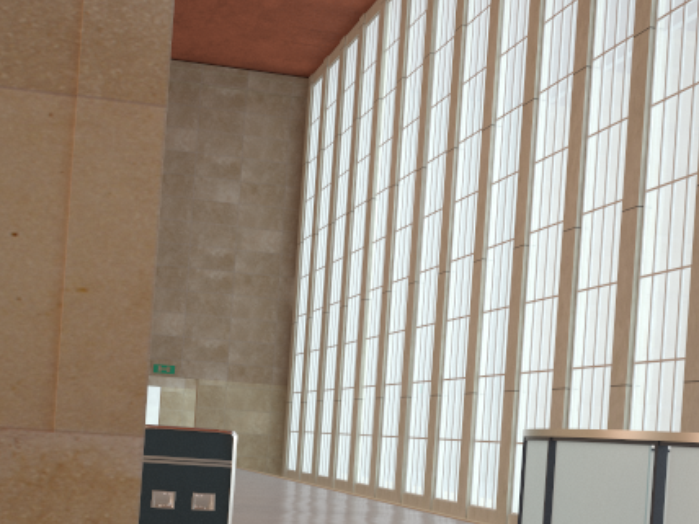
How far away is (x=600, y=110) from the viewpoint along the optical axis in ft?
102

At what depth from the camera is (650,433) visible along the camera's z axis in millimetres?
12230

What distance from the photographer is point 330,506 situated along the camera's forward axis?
104ft

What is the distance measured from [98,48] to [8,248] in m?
1.36

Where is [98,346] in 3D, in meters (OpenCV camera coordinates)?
(-1.55, 0.53, 9.02)

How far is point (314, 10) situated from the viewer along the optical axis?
181ft

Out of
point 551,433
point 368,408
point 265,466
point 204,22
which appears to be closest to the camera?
point 551,433

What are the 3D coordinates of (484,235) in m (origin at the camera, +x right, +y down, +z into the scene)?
(3.52, -0.66, 37.86)

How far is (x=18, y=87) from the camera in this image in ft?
29.9

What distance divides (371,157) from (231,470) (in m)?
36.9

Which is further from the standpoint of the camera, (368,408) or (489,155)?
(368,408)

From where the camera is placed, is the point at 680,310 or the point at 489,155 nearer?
the point at 680,310

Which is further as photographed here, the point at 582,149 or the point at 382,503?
the point at 382,503

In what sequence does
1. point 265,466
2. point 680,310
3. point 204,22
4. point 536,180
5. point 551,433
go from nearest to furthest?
point 551,433 → point 680,310 → point 536,180 → point 204,22 → point 265,466

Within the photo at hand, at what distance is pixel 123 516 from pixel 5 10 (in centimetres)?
317

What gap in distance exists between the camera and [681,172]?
26.8 meters

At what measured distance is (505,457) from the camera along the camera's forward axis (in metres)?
34.4

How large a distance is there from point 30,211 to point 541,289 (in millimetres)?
25361

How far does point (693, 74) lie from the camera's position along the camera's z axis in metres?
26.9

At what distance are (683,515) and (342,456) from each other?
41.1 metres

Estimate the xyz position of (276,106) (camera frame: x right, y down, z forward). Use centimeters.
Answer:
(-316, -673, 6508)

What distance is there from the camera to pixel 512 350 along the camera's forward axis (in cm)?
3472

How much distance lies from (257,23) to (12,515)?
5002 centimetres
